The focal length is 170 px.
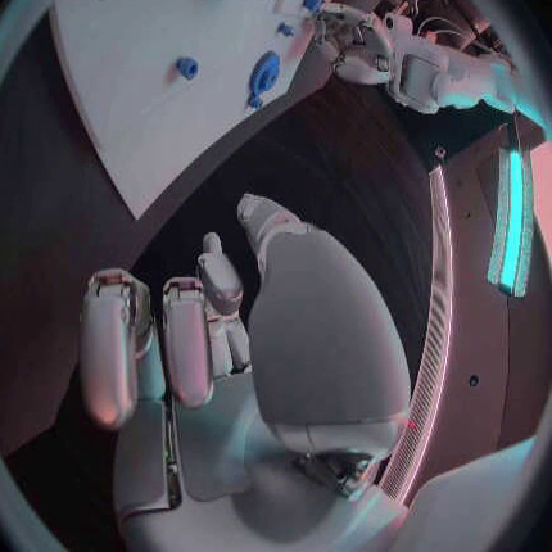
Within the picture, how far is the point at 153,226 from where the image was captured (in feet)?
0.751

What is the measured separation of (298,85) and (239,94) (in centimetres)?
28.8

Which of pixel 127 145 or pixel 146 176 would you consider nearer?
pixel 127 145

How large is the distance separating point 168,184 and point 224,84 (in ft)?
0.419

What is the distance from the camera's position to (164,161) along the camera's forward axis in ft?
0.517

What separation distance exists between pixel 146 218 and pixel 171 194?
0.051 metres

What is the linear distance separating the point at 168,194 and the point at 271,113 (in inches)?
12.39

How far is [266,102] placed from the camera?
0.285 m

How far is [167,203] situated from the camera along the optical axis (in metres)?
0.232

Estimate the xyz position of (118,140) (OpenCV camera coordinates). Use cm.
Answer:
(-12.1, -8.6, 8.3)

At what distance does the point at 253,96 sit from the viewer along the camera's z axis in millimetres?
218

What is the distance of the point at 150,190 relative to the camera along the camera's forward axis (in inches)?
6.51

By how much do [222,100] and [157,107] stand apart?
0.355ft

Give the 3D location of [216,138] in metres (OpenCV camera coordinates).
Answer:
(-0.091, -0.174, 0.227)

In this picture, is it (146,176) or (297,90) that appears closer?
(146,176)

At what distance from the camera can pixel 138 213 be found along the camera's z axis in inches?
6.54

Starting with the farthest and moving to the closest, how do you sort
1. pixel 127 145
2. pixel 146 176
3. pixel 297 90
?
pixel 297 90
pixel 146 176
pixel 127 145

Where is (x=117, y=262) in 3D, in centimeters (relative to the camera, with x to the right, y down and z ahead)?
(-22.3, -1.4, 17.9)

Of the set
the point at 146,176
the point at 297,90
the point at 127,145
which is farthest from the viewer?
the point at 297,90

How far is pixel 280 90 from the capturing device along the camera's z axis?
294 mm

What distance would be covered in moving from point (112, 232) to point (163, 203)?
94 mm

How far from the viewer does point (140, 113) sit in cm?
8.4

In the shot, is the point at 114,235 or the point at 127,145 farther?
the point at 114,235
